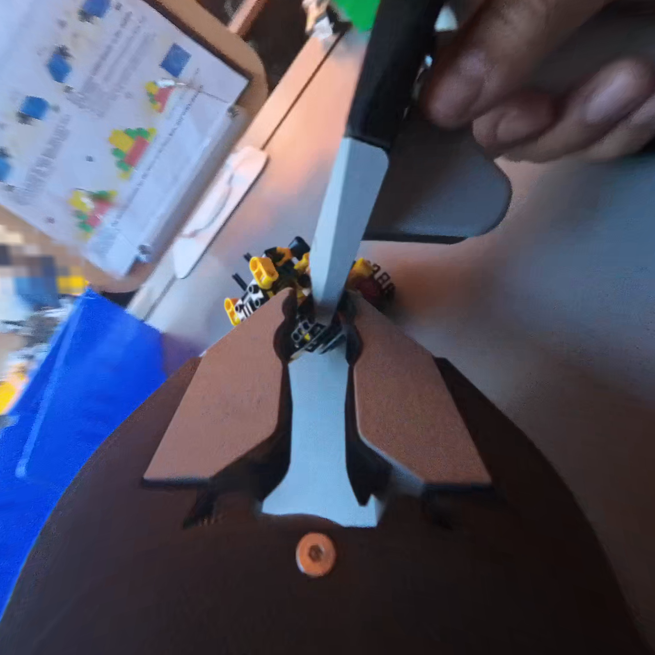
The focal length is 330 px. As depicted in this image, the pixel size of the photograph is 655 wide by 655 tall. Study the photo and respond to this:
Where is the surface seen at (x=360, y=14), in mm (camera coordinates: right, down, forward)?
(38, -364, 384)

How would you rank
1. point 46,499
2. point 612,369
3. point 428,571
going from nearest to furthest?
point 428,571, point 612,369, point 46,499

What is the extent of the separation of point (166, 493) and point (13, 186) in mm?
497

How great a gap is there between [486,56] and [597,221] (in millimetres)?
84

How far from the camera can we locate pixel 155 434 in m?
0.072

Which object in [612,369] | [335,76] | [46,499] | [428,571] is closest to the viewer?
[428,571]

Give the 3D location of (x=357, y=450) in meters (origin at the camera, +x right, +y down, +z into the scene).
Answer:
(0.006, 0.027, 0.072)

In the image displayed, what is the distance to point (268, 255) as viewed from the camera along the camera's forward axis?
0.161 meters

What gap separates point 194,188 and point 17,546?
412mm

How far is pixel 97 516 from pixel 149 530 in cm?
1.0

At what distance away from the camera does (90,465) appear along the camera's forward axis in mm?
65

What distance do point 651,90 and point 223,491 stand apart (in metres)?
0.160

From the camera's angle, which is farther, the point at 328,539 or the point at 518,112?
the point at 518,112

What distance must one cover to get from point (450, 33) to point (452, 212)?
51 millimetres

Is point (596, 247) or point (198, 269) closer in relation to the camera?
point (596, 247)

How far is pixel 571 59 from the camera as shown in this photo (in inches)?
4.19

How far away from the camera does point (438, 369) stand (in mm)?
92

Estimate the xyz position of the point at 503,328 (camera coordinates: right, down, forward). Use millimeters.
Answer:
(74, 0, 141)

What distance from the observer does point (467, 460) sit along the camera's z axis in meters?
0.069

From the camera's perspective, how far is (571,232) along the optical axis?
0.139 metres

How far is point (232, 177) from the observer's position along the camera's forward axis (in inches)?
20.92

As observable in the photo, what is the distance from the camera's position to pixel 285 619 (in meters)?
0.044
